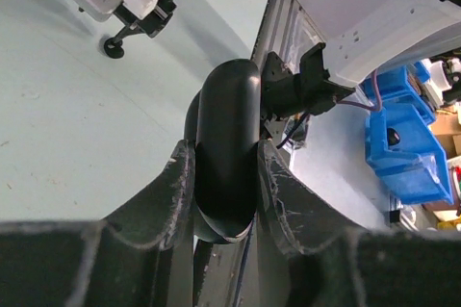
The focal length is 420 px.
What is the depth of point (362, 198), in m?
0.867
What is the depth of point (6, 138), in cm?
36.3
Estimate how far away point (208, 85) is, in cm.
14.9
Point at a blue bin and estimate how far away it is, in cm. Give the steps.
Pixel: (410, 165)
Edge pixels: (376, 112), (434, 200)
Span in the image = √((434 - 376)² + (200 - 112)²) = 105 px
True span ≈ 24.0 cm
Depth = focal length · true span / span in the image = 420 · 24.0 / 105 = 96.0 cm
